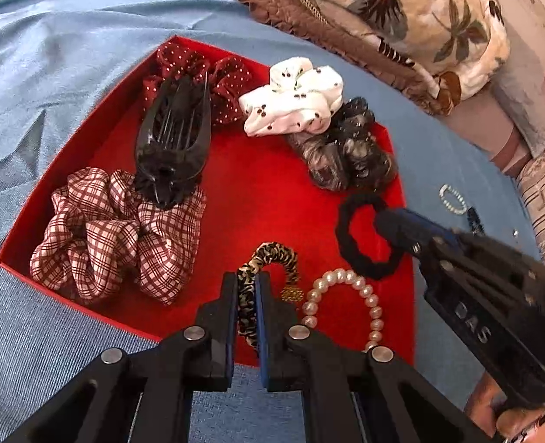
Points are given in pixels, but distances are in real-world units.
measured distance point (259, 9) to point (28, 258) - 47.6 centimetres
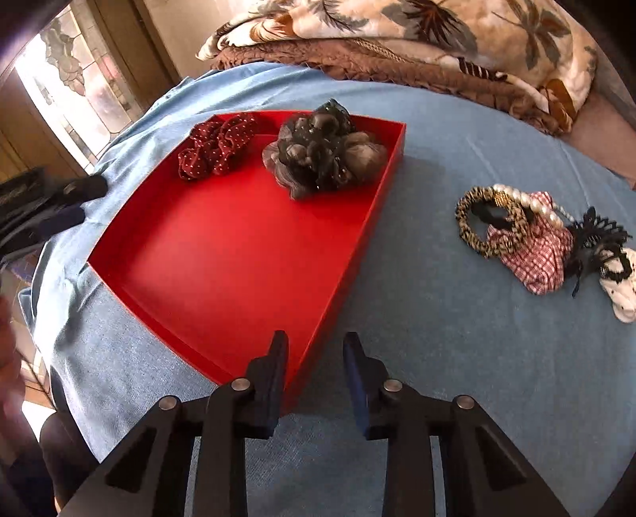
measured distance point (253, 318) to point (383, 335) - 7.8 centimetres
